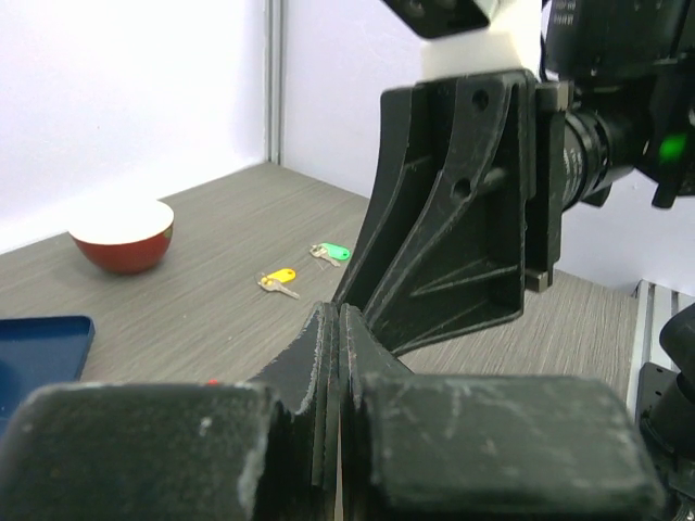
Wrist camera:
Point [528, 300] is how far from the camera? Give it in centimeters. 56.4 cm
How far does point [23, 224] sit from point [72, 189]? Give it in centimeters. 7.7 cm
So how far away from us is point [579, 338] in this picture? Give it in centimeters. 50.8 cm
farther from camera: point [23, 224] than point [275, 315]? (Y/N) Y
